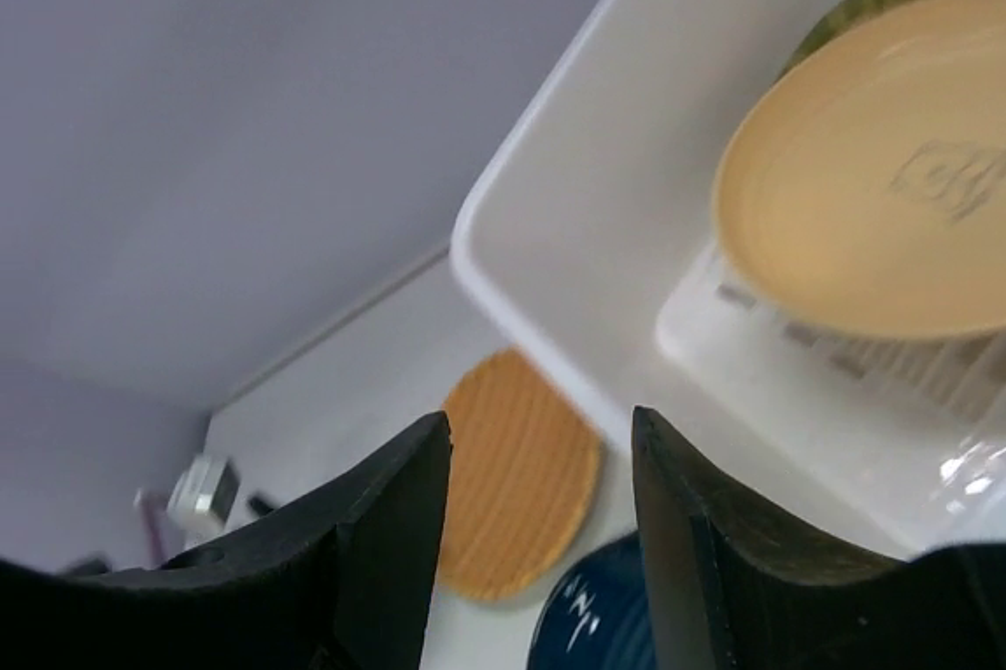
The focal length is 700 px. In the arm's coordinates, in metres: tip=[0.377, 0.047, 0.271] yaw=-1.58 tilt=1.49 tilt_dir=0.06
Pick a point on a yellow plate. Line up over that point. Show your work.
Yellow plate: at (929, 176)
Going straight down, the gripper lands at: (899, 605)
Error right in the image ≈ 0.076 m
Error up in the image ≈ 0.157 m
Image right, in the arm's axes = (cos(yaw), sin(yaw)) = (cos(-1.58), sin(-1.58)) = (-0.009, -1.000)
Image up, in the arm's axes = (-sin(yaw), cos(yaw)) = (1.000, -0.009)
Move = error right × image right + error up × image up = 0.076 × (-0.009, -1.000) + 0.157 × (1.000, -0.009) = (0.156, -0.077) m
New position = tip + move = (0.377, 0.047) + (0.156, -0.077) = (0.533, -0.030) m
Length of the move = √(0.156² + (-0.077)²) = 0.174 m
Lined up already (within 0.02 m)? 0.174 ≥ 0.02, so no
